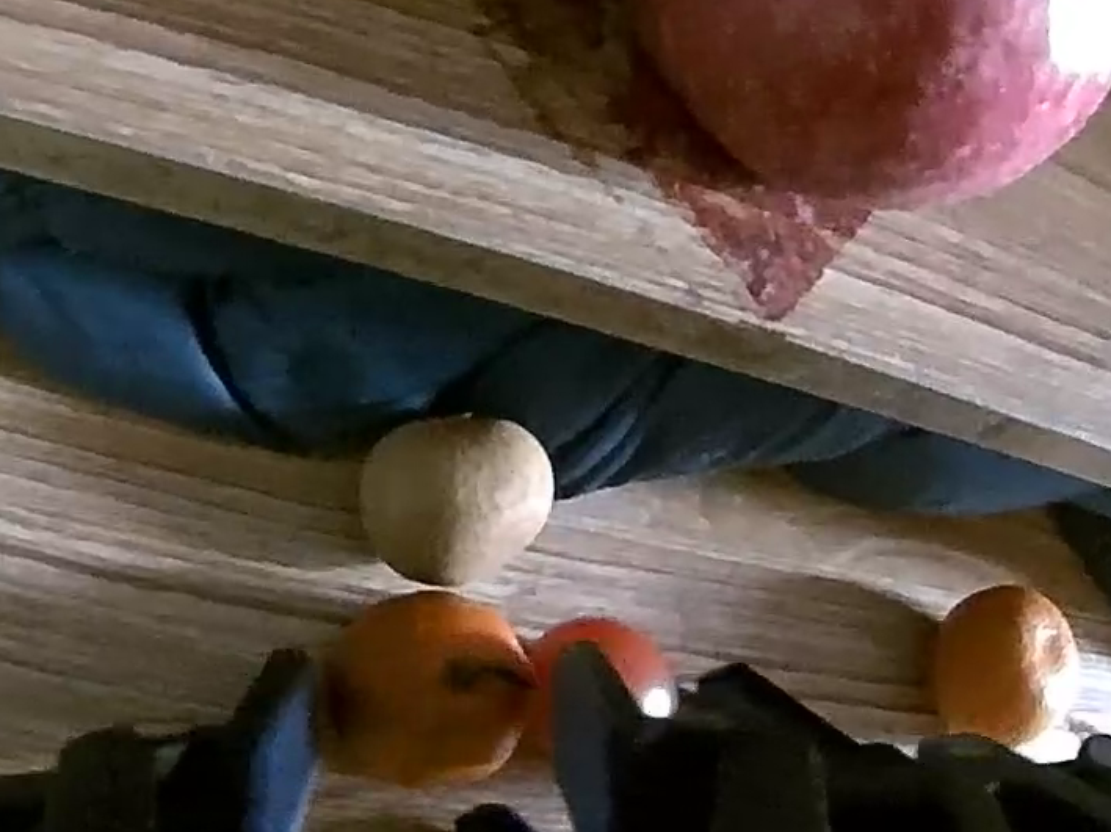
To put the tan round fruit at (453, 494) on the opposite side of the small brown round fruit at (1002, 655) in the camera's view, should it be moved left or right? Right.
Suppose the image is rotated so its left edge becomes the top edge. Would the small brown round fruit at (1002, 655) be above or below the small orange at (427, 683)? Below.
